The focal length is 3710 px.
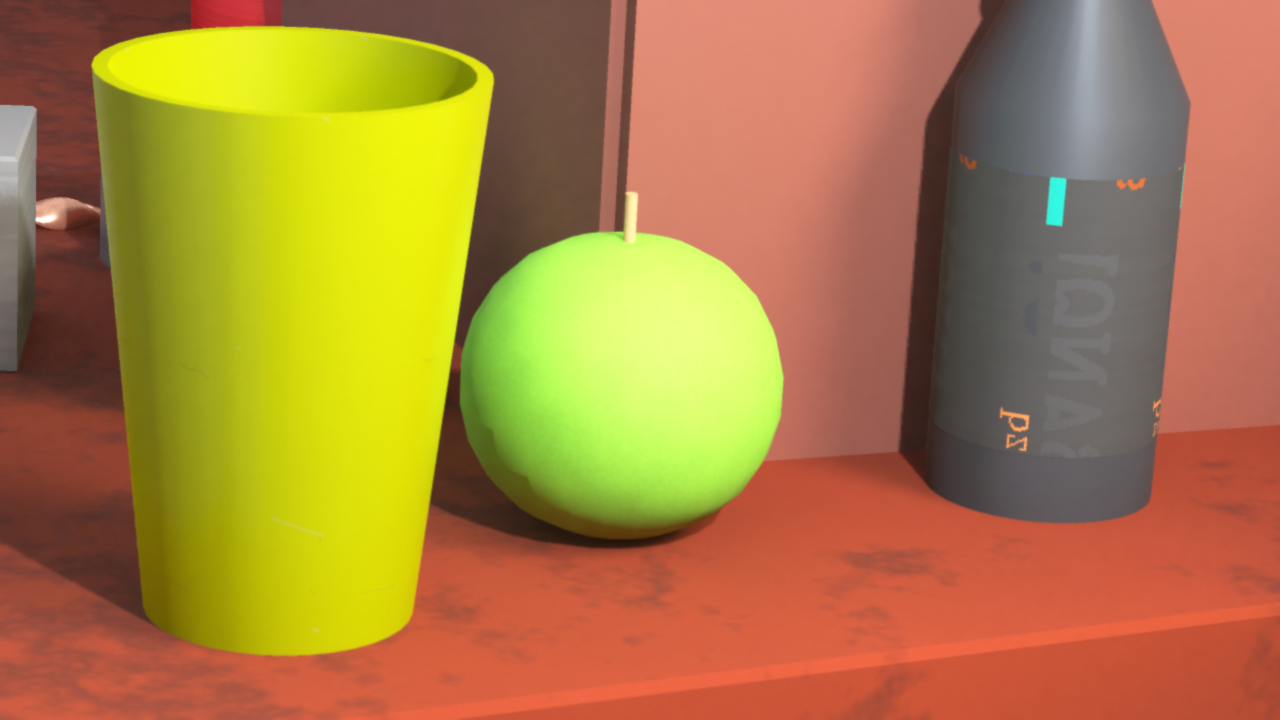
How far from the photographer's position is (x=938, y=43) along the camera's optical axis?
2.683 ft

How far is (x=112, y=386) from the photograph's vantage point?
85.9 centimetres

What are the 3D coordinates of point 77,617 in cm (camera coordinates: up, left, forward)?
(-5.0, 10.9, 71.9)

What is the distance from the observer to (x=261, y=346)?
0.681 m

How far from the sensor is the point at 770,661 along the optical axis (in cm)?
71.7

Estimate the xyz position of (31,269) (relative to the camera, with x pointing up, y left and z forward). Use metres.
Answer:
(0.022, 0.147, 0.897)

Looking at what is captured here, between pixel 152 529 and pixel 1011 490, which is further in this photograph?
pixel 1011 490

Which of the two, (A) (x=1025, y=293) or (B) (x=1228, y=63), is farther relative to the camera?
(B) (x=1228, y=63)

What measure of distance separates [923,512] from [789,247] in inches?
2.60

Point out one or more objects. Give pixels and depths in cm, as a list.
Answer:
- cup [285,318]: 67.9 cm

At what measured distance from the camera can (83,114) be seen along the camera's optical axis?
1.109 meters

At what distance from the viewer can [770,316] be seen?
823 millimetres

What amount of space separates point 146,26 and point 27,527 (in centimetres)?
48.9

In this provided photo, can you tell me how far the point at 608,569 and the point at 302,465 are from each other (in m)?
0.093

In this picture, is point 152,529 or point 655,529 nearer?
point 152,529

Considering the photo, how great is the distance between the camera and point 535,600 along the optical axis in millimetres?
741

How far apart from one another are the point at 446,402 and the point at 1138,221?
0.565ft

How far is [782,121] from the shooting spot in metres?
0.810
